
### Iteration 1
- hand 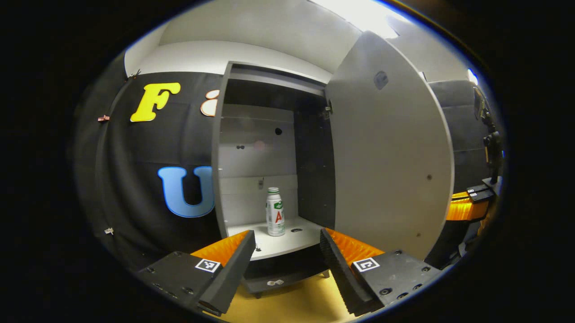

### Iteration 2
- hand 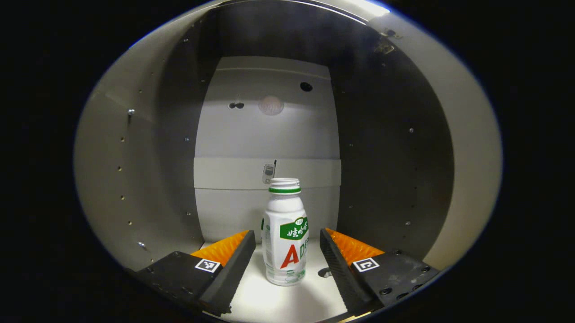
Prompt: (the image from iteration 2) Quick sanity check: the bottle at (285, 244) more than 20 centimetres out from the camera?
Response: No

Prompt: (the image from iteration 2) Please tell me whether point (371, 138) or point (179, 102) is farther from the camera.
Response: point (371, 138)

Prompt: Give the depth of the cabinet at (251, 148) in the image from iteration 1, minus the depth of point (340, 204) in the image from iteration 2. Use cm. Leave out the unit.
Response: 26.5

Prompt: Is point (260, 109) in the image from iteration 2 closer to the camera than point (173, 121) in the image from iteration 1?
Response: Yes

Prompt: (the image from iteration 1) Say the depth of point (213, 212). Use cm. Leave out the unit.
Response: 65.1

